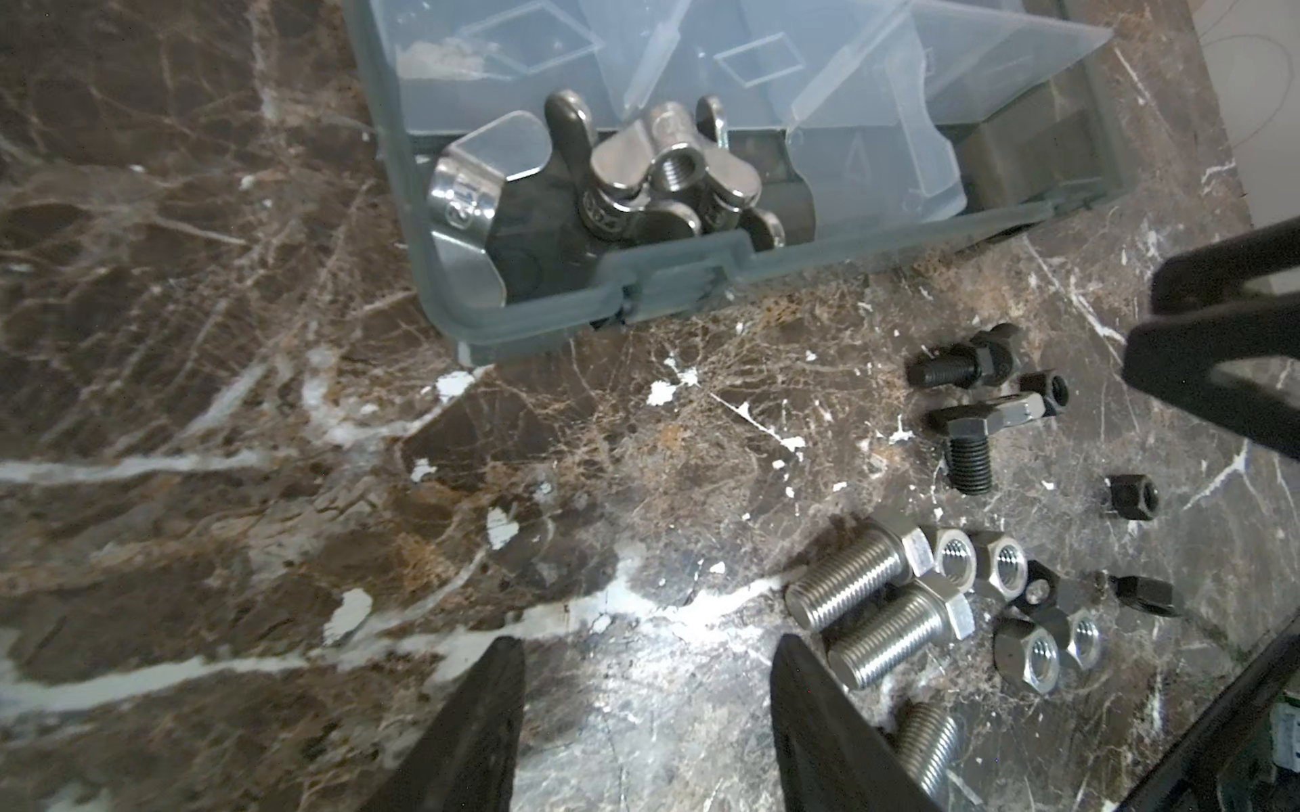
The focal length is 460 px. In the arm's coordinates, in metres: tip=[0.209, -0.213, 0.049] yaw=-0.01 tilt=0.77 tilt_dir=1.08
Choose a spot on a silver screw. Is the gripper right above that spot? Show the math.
Silver screw: at (927, 737)
Spot straight below the gripper: (586, 616)
Offset right in the picture ≈ 0.122 m
Offset up in the picture ≈ -0.047 m
Picture right, in the arm's axes = (cos(yaw), sin(yaw)) = (cos(-0.01), sin(-0.01)) = (1.000, -0.010)
Picture up, in the arm's axes = (-sin(yaw), cos(yaw)) = (0.010, 1.000)
Move = offset right × picture right + offset up × picture up = 0.122 × (1.000, -0.010) + (-0.047) × (0.010, 1.000) = (0.122, -0.048) m
Target = tip + move = (0.209, -0.213) + (0.122, -0.048) = (0.331, -0.261) m
Distance to move = √(0.122² + (-0.048)²) = 0.131 m
Lined up (within 0.02 m)? 0.131 ≥ 0.02, so no
